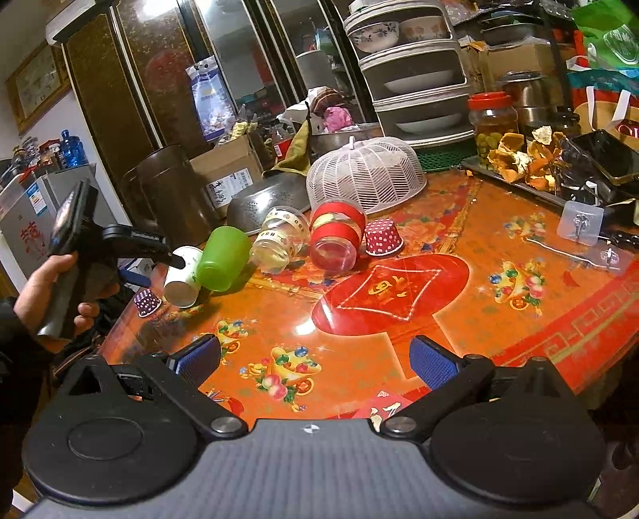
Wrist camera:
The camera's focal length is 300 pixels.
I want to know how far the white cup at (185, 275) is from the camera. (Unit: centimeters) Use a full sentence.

The estimated depth of the white cup at (185, 275) from the camera is 39.0 cm.

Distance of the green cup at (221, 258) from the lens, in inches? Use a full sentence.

The camera sees the green cup at (221, 258) at a depth of 15.3 in.

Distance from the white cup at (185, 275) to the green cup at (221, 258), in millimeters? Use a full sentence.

The direct distance between the green cup at (221, 258) and the white cup at (185, 275) works out to 61 mm.

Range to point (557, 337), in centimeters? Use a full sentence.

The depth of point (557, 337) is 16.2 cm.

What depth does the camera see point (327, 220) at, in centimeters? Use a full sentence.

Point (327, 220) appears at a camera distance of 33.2 cm.

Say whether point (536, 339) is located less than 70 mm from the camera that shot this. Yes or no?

no

